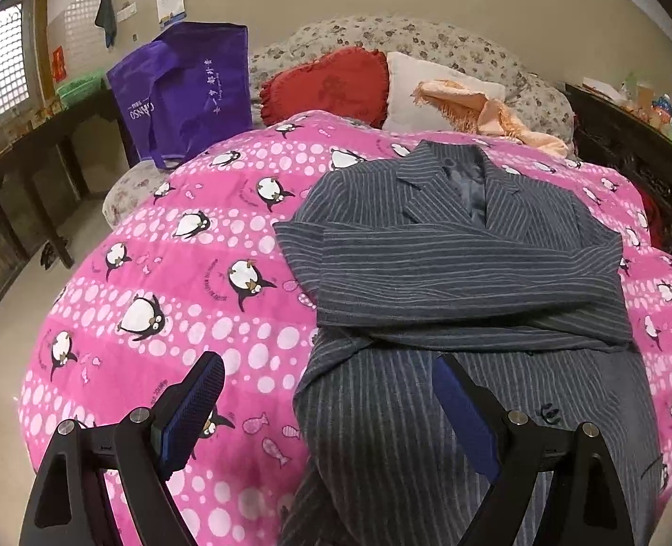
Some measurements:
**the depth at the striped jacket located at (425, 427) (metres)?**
0.17

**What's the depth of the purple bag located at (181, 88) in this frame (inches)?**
19

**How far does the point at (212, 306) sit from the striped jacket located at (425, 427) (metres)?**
0.21

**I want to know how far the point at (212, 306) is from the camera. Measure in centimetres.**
26

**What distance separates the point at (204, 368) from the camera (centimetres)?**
9

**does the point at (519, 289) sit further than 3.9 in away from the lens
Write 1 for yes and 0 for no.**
1

